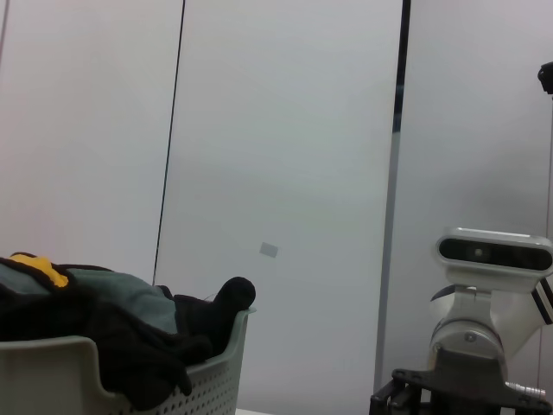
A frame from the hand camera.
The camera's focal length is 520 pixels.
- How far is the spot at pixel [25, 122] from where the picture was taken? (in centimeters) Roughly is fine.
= 61
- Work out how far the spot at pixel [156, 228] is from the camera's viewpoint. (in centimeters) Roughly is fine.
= 92
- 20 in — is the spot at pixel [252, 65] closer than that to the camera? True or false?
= false
